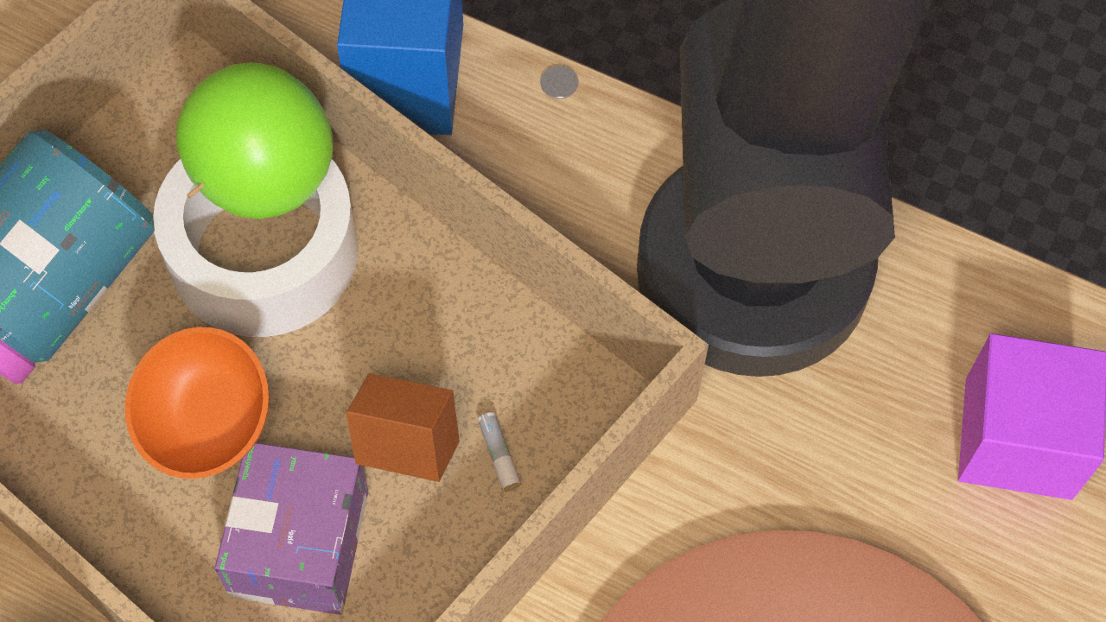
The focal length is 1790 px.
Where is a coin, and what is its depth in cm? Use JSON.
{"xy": [559, 82], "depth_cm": 108.7}
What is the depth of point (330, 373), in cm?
100.0
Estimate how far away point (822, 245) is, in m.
0.88
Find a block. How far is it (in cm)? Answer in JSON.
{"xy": [403, 427], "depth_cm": 88.8}
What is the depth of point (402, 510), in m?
0.96
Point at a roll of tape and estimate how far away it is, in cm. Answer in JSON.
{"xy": [258, 293], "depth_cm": 96.8}
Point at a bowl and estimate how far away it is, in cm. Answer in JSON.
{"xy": [197, 403], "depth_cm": 93.9}
